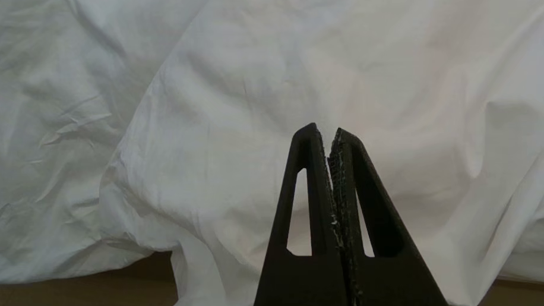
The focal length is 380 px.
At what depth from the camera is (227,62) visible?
23.8cm

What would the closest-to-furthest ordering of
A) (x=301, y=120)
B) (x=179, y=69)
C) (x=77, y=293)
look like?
(x=301, y=120) → (x=179, y=69) → (x=77, y=293)

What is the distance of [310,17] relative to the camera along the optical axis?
0.225 metres

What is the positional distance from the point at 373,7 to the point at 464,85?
7.8cm

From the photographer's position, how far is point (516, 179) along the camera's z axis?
23.3 cm

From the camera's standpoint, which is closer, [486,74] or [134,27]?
[486,74]

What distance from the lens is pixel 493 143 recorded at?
233mm

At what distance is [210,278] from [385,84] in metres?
0.143

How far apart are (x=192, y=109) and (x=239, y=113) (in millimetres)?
35

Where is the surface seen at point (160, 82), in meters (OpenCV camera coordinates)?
(-0.076, -0.049, 0.273)

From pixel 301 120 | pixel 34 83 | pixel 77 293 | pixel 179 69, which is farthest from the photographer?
pixel 77 293

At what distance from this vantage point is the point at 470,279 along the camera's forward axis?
0.234 m

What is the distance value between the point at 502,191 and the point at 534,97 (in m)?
0.062

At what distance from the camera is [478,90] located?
0.778 ft

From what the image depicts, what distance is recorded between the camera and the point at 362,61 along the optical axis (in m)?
0.213

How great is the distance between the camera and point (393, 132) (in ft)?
0.669

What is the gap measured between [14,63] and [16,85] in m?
0.022

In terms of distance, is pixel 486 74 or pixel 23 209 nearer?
pixel 486 74

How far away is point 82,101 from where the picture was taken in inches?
14.01

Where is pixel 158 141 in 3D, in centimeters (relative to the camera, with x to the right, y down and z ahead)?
(-7.3, -0.7, 25.5)

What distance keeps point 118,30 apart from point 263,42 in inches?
5.64

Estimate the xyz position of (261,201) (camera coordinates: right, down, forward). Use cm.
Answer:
(-0.5, 2.4, 19.0)
